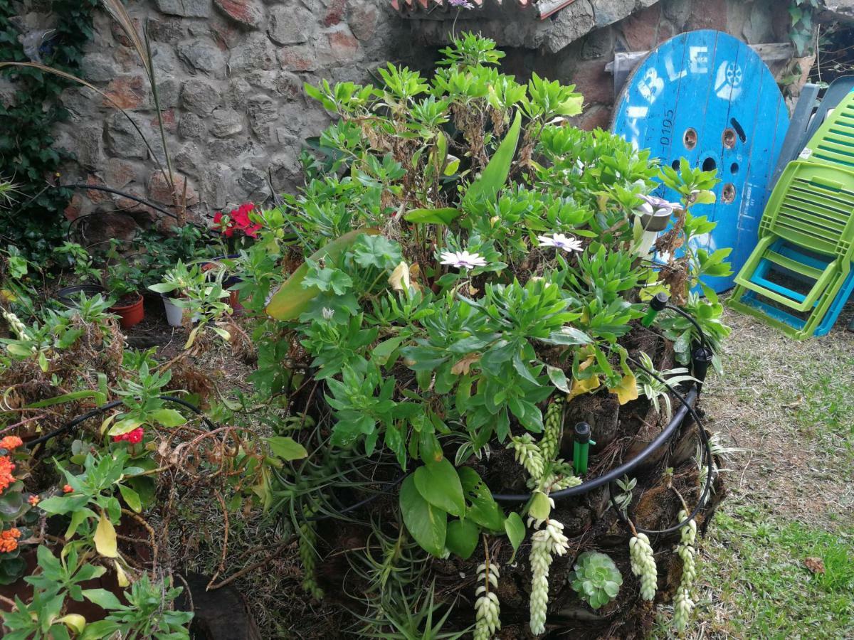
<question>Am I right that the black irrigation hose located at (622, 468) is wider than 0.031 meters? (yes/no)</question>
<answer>no</answer>
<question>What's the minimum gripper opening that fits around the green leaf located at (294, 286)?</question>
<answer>Best guess: 0.06 meters.</answer>
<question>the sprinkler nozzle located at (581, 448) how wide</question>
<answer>It measures about 0.03 meters.</answer>
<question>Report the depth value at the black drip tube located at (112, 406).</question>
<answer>I'd estimate 2.03 meters.</answer>
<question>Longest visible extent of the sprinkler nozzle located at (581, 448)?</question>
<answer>Looks like 0.11 meters.</answer>
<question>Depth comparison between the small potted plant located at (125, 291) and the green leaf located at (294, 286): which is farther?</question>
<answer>I think the small potted plant.</answer>
